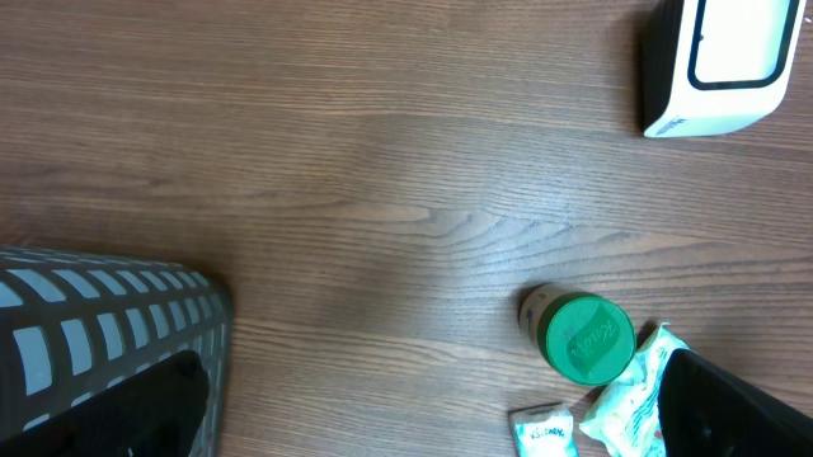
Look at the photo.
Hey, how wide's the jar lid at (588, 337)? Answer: Approximately 63 mm.
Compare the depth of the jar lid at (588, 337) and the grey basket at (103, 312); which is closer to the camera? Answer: Pretty sure it's the grey basket.
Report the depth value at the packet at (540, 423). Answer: Approximately 353 mm.
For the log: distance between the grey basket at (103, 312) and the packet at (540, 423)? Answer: It's about 329 mm.
